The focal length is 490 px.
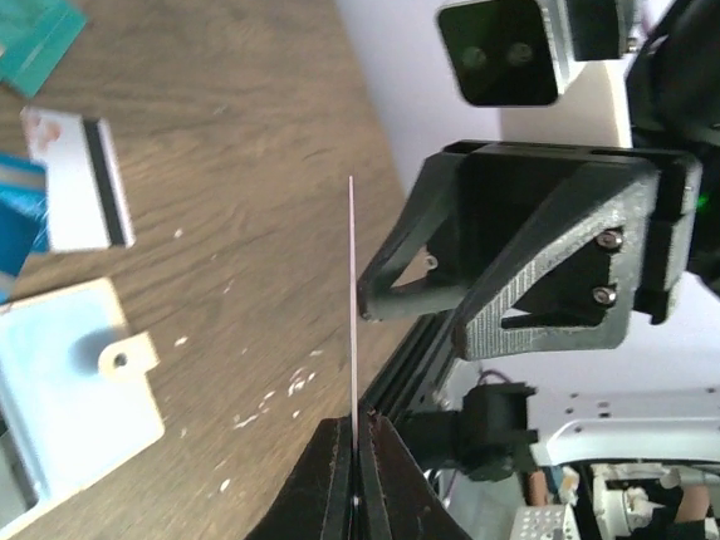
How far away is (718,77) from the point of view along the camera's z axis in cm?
19.5

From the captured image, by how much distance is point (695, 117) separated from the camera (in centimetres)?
20.6

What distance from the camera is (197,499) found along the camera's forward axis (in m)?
0.32

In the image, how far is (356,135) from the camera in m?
0.64

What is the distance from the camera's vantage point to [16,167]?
0.871ft

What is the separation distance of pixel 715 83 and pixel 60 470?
347mm

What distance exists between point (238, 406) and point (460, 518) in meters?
0.42

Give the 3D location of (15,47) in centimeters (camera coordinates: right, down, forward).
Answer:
(-20.0, -13.0, 27.9)

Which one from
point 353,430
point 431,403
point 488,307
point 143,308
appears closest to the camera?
point 353,430

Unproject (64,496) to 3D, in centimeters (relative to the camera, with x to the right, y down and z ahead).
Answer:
(-15.1, 11.6, 24.7)

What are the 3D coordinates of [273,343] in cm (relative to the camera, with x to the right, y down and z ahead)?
(-7.4, 6.2, 41.7)

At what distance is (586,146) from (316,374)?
33.2cm

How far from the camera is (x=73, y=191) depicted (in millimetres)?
293

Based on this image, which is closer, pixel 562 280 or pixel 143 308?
pixel 562 280

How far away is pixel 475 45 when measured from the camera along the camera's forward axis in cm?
17.4

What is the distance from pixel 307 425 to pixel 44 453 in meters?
0.23

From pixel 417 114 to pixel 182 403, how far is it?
56.6 cm

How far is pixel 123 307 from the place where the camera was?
306 mm

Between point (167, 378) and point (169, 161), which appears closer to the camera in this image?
point (167, 378)

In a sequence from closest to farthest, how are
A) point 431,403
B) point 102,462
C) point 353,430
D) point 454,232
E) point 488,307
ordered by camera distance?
1. point 353,430
2. point 488,307
3. point 454,232
4. point 102,462
5. point 431,403

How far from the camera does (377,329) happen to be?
577 millimetres

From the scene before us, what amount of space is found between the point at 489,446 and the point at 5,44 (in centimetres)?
48.2

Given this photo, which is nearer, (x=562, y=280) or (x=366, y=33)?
(x=562, y=280)
